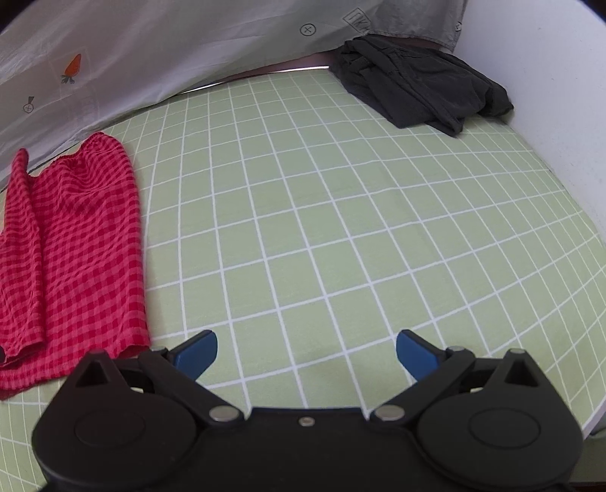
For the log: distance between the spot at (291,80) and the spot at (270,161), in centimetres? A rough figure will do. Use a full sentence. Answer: Between the spot at (291,80) and the spot at (270,161), the distance is 25 centimetres.
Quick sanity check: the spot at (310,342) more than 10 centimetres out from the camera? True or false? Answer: true
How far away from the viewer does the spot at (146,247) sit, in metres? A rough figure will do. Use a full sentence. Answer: From the viewpoint of this photo, the spot at (146,247) is 0.25 metres away.
